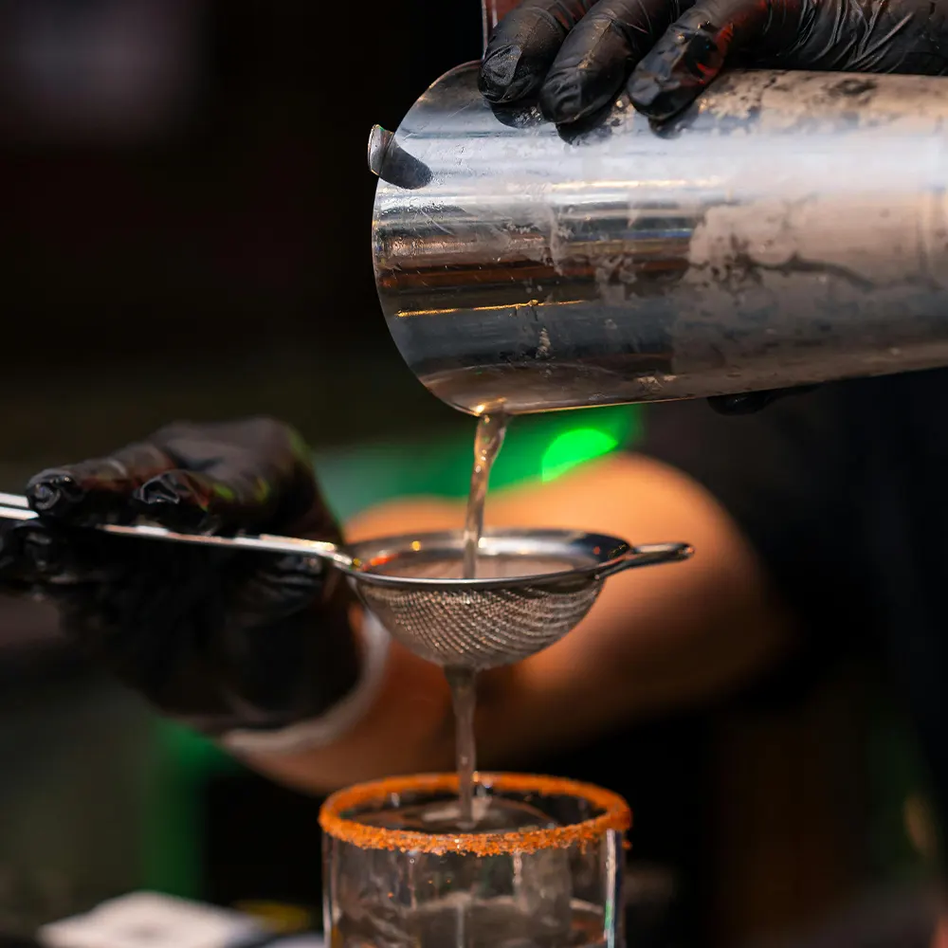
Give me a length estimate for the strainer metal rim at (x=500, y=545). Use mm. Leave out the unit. 96
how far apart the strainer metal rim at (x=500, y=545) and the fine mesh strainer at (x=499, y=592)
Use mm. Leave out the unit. 51
